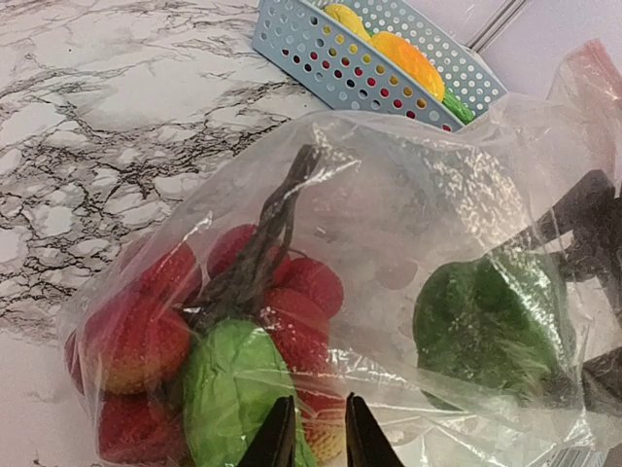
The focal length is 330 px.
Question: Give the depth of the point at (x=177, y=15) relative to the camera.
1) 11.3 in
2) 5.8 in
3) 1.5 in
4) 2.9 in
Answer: 1

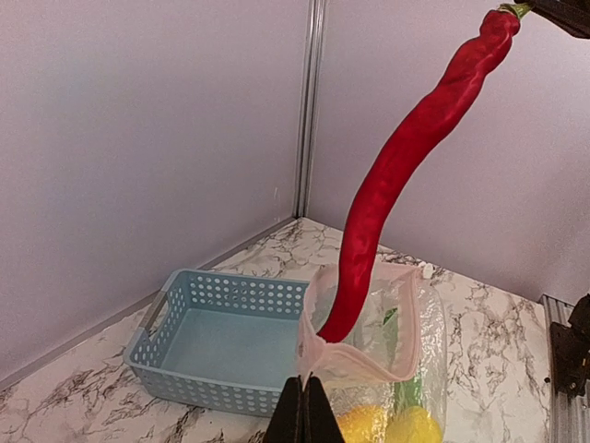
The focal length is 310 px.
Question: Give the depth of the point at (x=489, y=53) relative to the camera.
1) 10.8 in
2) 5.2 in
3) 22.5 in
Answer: 2

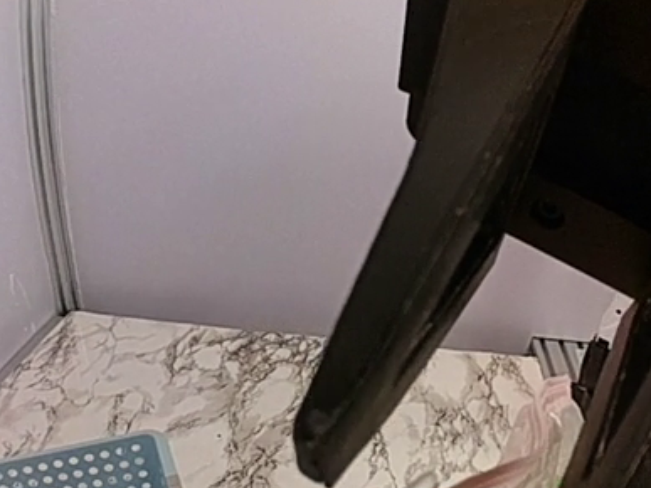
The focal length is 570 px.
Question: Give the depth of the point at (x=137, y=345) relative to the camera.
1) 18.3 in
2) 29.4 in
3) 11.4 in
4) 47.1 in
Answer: 2

